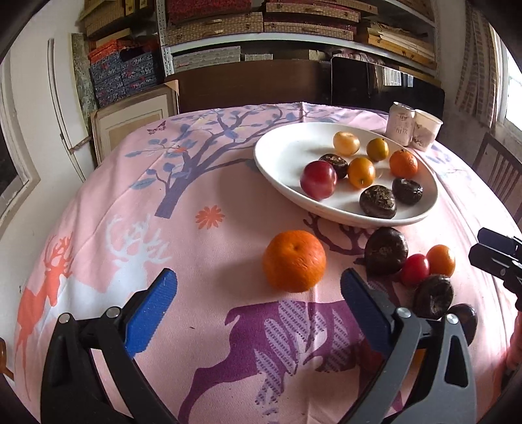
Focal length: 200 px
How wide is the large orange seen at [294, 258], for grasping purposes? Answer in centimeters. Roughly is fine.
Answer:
4 cm
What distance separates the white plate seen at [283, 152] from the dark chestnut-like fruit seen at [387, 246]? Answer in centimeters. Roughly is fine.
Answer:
20 cm
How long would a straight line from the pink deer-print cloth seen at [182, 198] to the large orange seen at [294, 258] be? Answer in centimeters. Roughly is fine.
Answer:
17 cm
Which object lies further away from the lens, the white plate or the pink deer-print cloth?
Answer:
the white plate
